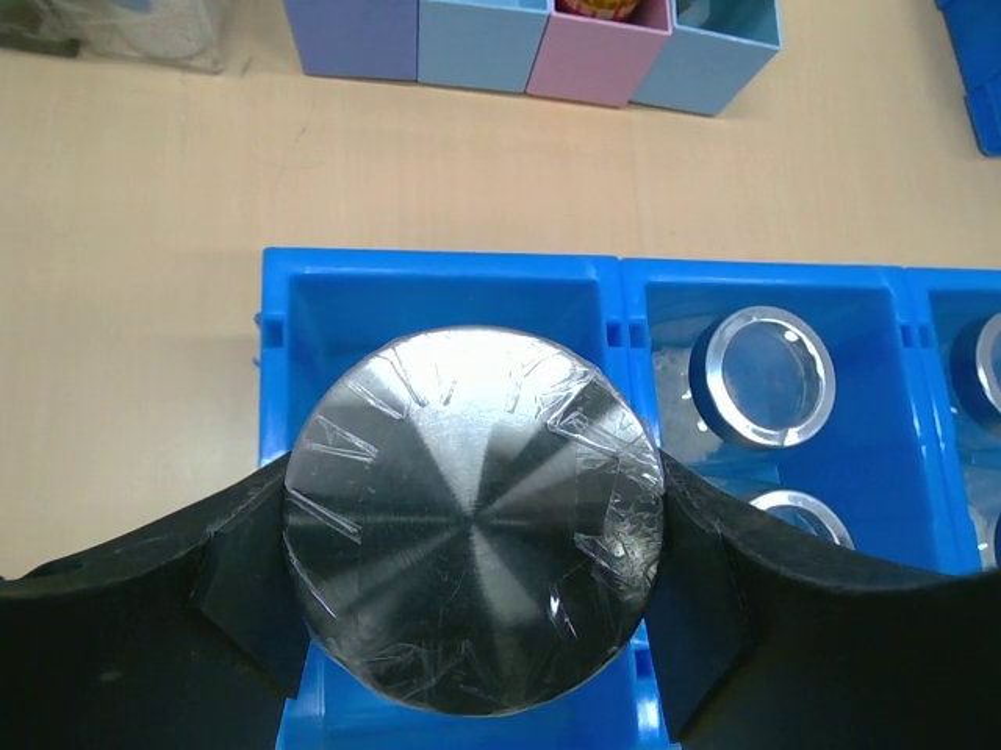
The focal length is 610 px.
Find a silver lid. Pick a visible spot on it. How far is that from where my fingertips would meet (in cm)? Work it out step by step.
Where the fingertips would meet: at (480, 451), depth ≈ 14.9 cm
Silver lid: at (474, 480), depth ≈ 10.2 cm
Ahead = object depth − fingertip depth = 10.2 − 14.9 = -4.7 cm
Right of the fingertips ≈ 0.1 cm
Down from the fingertips ≈ 0.0 cm
Straight-line distance = √(ahead² + right² + down²) = √((-4.7)² + 0.1² + 0.0²) = 4.7 cm
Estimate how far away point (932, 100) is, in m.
0.481
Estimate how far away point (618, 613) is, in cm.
10.2
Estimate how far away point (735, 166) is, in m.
0.431
